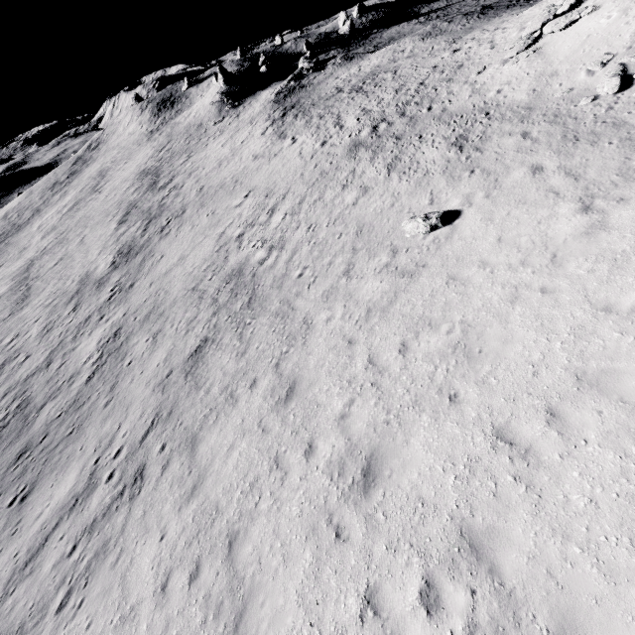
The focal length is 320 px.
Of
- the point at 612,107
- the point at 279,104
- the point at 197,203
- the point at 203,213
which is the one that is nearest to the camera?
the point at 612,107

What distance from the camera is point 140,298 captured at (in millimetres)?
21828

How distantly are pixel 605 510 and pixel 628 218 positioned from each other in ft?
27.1

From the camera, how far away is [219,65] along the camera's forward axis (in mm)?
52781

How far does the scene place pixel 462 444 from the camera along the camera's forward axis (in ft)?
23.5

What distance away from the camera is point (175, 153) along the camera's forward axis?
46125 millimetres

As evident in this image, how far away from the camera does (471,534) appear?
597 centimetres

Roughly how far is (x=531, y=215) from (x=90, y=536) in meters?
18.6

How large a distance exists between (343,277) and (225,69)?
5874cm

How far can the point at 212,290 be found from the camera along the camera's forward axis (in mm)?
19062

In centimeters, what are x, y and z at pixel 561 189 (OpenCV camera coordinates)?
(871, -459, 1135)

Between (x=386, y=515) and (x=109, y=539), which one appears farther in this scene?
(x=109, y=539)

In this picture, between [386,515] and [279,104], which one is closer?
[386,515]

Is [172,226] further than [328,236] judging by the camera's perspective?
Yes

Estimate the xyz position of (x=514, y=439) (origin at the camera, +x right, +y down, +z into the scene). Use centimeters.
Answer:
(417, 257, 672)

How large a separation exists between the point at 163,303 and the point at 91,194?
144 feet

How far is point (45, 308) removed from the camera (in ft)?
87.5

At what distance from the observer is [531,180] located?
12430 millimetres

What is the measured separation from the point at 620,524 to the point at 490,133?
56.3ft

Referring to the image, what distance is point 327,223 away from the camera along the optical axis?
712 inches

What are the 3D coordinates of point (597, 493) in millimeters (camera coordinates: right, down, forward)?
(4855, 3051, 5500)

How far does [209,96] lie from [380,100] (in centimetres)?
4216

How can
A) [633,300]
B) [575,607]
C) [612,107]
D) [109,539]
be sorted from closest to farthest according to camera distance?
[575,607] < [633,300] < [109,539] < [612,107]
